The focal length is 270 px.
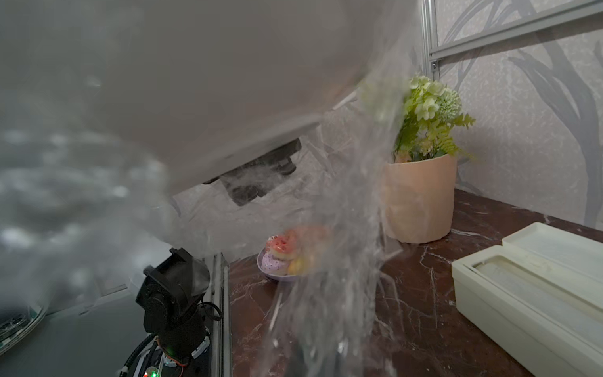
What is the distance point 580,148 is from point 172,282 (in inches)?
30.47

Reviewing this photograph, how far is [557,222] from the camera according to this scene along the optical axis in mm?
545

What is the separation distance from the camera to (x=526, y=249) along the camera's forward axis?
14.66 inches

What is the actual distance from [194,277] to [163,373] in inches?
5.07

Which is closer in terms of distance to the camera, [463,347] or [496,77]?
[463,347]

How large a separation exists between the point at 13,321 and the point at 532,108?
1.192 meters

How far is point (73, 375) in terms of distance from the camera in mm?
467

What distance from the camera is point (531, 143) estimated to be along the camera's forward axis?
0.590 m

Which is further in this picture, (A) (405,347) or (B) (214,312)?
(B) (214,312)

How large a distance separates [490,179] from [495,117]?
160mm

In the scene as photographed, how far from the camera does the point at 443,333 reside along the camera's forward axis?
37.7cm

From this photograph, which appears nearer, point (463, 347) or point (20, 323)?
point (463, 347)

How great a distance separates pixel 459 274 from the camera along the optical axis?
1.223 ft

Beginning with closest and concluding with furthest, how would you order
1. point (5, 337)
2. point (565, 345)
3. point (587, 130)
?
1. point (565, 345)
2. point (587, 130)
3. point (5, 337)

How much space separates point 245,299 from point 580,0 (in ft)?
2.576

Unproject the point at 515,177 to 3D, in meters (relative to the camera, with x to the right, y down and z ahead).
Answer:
(0.540, -0.027, 0.648)

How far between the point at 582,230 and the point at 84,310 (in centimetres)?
107.2

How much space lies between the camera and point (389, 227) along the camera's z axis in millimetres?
612

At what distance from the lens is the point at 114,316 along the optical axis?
59.7 centimetres

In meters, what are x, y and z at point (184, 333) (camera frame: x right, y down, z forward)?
(-0.173, 0.202, 0.417)

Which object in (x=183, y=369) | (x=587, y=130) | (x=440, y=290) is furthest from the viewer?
(x=587, y=130)

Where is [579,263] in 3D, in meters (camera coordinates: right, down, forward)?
(0.355, 0.088, 0.327)

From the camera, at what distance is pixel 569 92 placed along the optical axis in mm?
500
